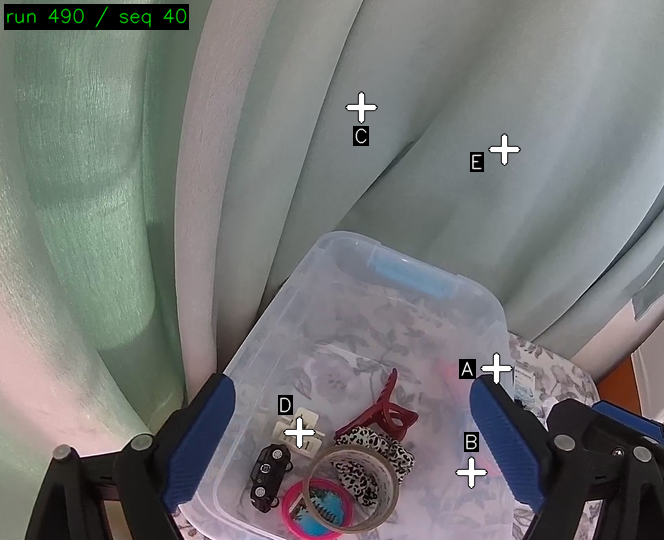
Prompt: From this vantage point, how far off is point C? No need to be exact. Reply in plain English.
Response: Point C appears at a camera distance of 0.31 metres.

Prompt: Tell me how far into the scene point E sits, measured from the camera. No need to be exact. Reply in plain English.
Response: The distance between the lens and point E is 0.31 metres.

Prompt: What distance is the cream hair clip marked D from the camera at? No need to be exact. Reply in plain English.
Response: As far as I can tell, the cream hair clip marked D is 0.27 metres from the camera.

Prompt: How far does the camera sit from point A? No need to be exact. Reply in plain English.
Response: Point A sits 0.24 metres from the camera.

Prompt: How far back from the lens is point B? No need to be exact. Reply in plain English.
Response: Point B lies at roughly 0.30 metres from the camera.

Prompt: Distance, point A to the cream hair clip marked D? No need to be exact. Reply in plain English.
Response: Measured in 3D, the distance from point A to the cream hair clip marked D is 0.19 metres.

